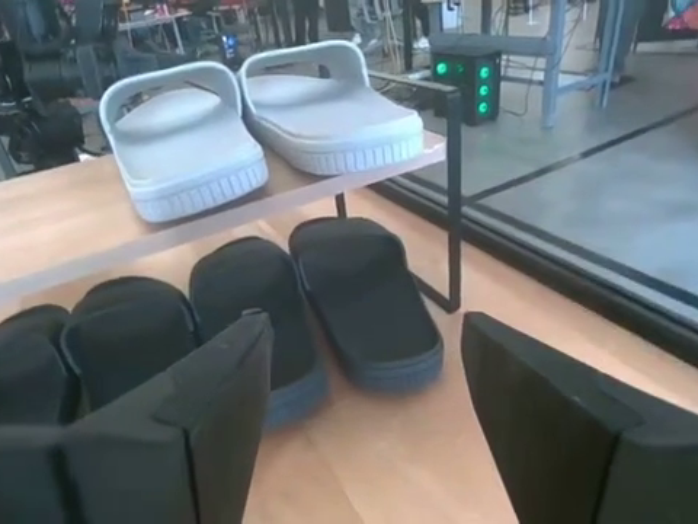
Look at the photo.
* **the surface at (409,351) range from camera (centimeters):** 32.1
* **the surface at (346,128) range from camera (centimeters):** 27.1
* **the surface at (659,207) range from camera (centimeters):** 213.0
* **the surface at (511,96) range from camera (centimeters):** 340.8
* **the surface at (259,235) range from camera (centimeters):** 54.9
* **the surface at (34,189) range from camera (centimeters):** 33.2
